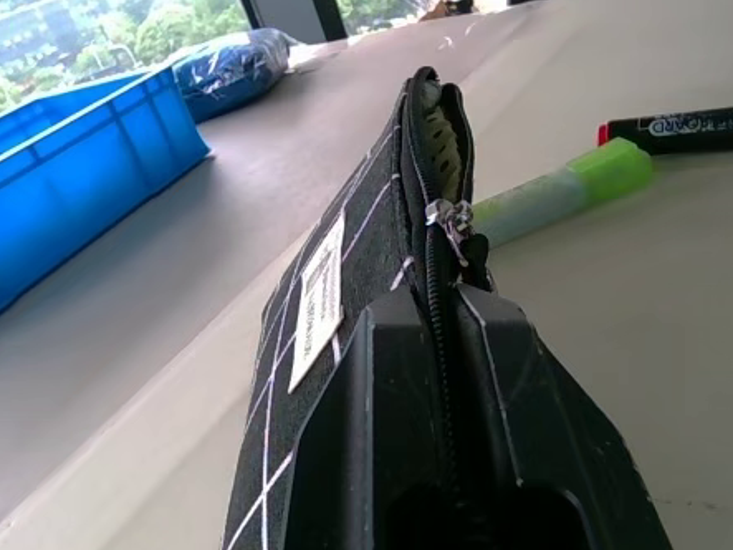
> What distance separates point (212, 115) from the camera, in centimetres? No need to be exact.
Roughly 69 cm
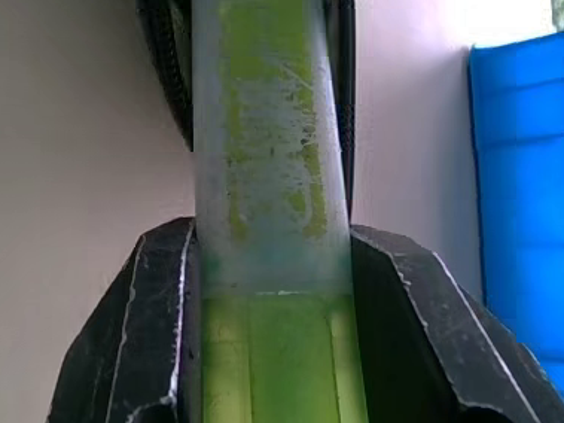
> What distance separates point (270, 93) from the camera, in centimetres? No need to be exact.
Roughly 10 cm
